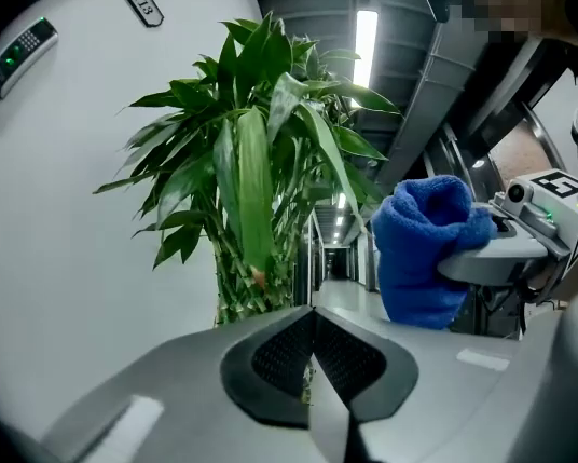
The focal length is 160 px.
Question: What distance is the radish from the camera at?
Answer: I don't see a radish.

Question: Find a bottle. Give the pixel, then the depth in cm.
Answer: The camera can't see the bottle from here.

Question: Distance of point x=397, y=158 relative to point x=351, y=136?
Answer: 281.9 cm

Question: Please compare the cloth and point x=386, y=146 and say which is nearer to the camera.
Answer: the cloth

